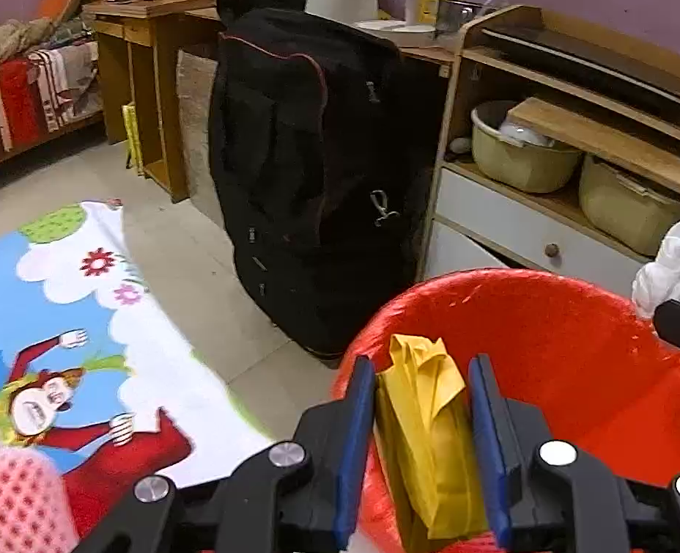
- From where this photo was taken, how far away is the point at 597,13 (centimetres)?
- About 67.1 centimetres
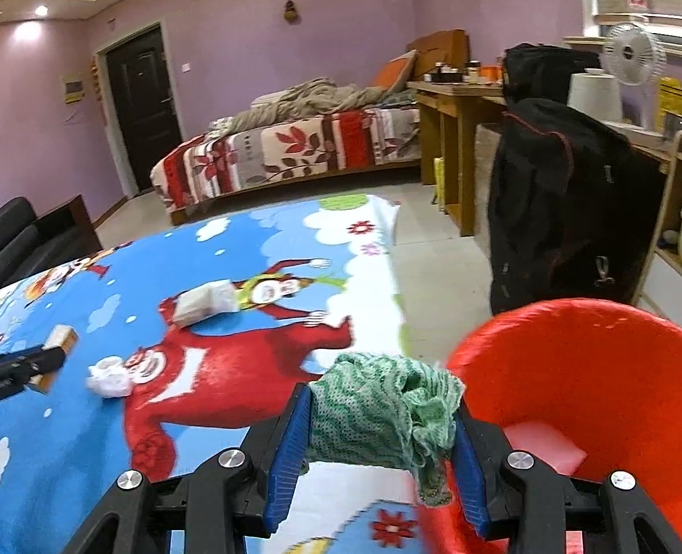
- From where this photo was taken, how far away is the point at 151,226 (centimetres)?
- About 270.1 centimetres
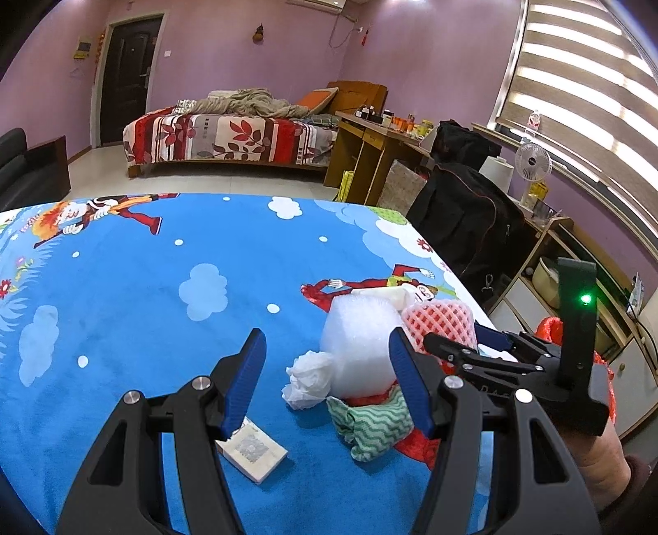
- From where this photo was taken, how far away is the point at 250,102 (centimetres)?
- About 220.3 centimetres
